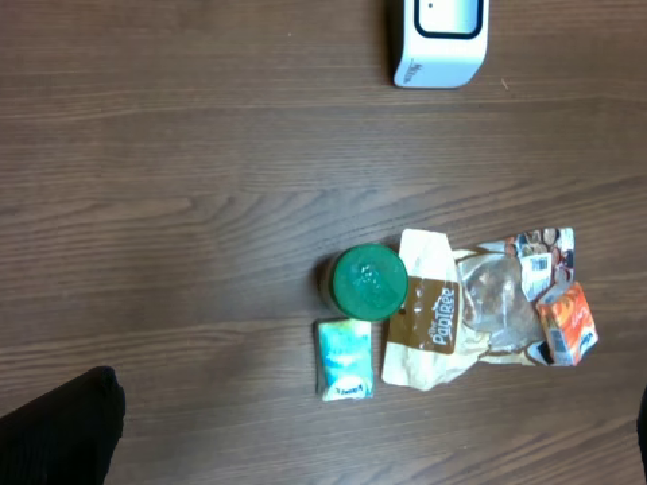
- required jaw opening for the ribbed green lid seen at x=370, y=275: 6.5 centimeters.
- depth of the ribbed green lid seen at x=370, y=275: 37.0 centimeters.
